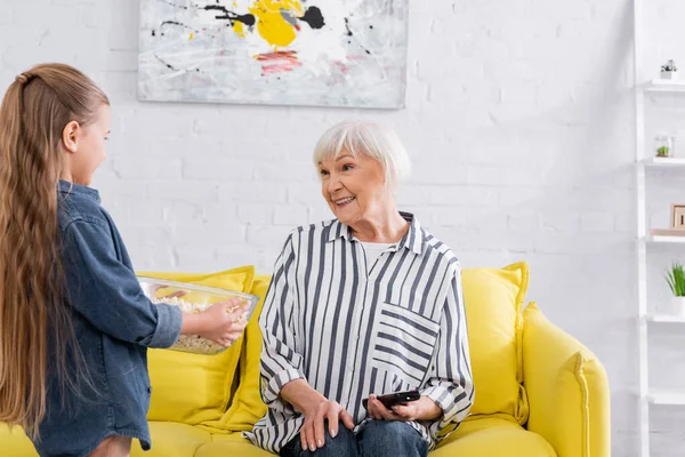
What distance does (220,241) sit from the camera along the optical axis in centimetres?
308

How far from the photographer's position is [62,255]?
60.4 inches

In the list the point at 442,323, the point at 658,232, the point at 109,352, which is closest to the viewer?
the point at 109,352

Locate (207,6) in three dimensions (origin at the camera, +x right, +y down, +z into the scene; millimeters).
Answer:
(-475, -779, 3035)

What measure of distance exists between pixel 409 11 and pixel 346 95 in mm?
373

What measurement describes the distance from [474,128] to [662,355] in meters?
1.07

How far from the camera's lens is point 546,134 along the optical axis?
3.10 meters

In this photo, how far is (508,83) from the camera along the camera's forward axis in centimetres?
310

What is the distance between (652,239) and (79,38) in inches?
83.6

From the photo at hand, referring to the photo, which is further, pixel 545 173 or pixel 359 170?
pixel 545 173

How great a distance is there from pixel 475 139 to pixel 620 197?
561 millimetres

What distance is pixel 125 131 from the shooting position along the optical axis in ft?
10.1

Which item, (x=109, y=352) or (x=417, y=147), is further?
(x=417, y=147)

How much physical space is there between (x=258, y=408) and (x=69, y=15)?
5.29 ft

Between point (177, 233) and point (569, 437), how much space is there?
1643mm

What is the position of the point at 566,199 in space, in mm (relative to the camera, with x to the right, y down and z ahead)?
(805, -104, 3102)

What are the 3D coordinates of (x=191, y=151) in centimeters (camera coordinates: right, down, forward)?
(-54, -27, 308)

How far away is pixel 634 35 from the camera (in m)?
3.06

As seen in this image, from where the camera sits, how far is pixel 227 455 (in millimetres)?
2027

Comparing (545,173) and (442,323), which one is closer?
(442,323)

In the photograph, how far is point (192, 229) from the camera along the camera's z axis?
3.08 m

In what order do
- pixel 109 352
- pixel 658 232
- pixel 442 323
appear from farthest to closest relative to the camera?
pixel 658 232
pixel 442 323
pixel 109 352

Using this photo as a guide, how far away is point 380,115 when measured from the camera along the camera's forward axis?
10.1 feet
